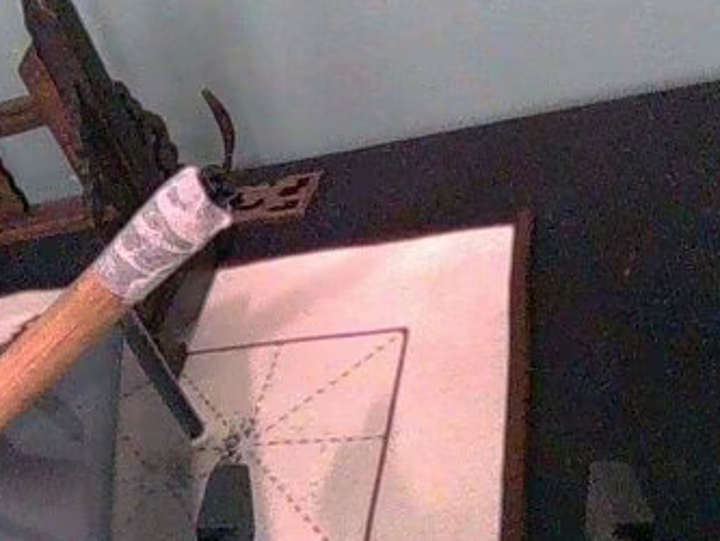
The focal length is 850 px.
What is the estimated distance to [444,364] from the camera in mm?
290

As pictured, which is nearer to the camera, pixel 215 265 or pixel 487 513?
pixel 487 513

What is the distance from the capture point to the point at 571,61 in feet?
1.269

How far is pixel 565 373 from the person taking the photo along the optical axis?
0.886 feet

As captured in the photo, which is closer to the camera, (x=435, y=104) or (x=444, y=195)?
(x=444, y=195)

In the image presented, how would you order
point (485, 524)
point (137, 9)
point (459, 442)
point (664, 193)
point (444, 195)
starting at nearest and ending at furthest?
1. point (485, 524)
2. point (459, 442)
3. point (664, 193)
4. point (444, 195)
5. point (137, 9)

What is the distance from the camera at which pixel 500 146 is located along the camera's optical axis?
38.7 centimetres

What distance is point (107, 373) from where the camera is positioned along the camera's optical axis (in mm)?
244

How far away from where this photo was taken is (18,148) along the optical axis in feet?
1.508

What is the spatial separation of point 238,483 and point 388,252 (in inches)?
7.83

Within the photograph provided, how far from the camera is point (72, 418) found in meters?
0.229

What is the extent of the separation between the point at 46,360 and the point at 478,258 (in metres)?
0.176

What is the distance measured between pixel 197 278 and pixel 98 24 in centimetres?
15.1

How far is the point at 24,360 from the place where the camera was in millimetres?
200

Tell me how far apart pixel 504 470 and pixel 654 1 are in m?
0.226

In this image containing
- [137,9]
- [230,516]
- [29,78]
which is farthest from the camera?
[137,9]

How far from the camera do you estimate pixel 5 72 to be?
17.63 inches

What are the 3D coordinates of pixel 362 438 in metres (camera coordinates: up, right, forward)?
(-0.053, 0.001, 0.275)

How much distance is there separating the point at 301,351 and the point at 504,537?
11.3cm

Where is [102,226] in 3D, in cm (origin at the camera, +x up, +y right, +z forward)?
(1.6, -9.3, 31.2)

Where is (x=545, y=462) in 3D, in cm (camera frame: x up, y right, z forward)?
(-5.5, 5.4, 24.7)

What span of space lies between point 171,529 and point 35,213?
15.5 cm
